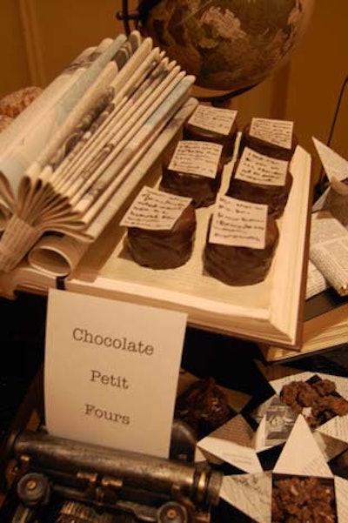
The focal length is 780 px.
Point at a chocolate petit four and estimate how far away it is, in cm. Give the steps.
Pixel: (240, 242)
Opposite edges: (236, 285), (244, 201)
Apparent span = sqrt((244 - 236)**2 + (285 - 201)**2) = 84 px
Physical span ~ 6.3 cm
Distance from the camera = focal length * physical span / apparent span = 780 * 6.3 / 84 = 58.5 cm
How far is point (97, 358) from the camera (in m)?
0.560
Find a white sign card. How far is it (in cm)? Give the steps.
Pixel: (112, 372)
Opposite edges: (81, 294), (143, 452)
Apparent span = sqrt((143 - 81)**2 + (452 - 294)**2) = 170 px
Physical span ~ 12.3 cm
Distance from the camera = focal length * physical span / apparent span = 780 * 12.3 / 170 = 56.4 cm
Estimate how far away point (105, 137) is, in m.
0.580
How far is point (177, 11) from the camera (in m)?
0.682
